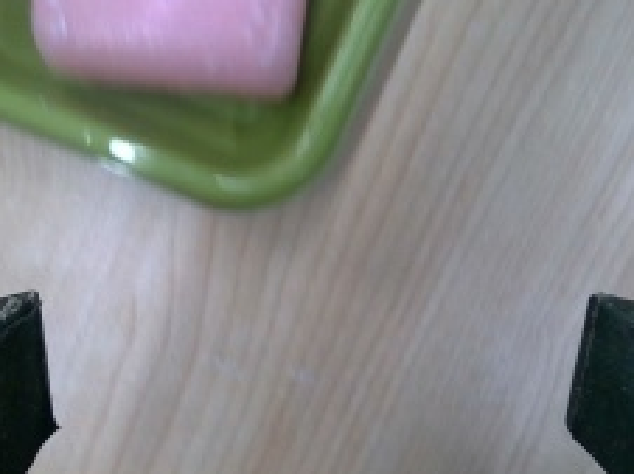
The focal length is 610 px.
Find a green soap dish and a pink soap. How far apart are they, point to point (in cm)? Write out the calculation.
Green soap dish: at (231, 152), depth ≈ 12.8 cm
Pink soap: at (192, 35), depth ≈ 11.2 cm
Difference across the image ≈ 1.9 cm
Depth difference = 12.8 − 11.2 = 1.6 cm
Straight-line distance = √(difference across the image² + depth difference²) = √(1.9² + 1.6²) = 2.5 cm
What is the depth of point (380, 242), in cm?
16.2
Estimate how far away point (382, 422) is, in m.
0.18
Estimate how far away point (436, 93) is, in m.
0.15
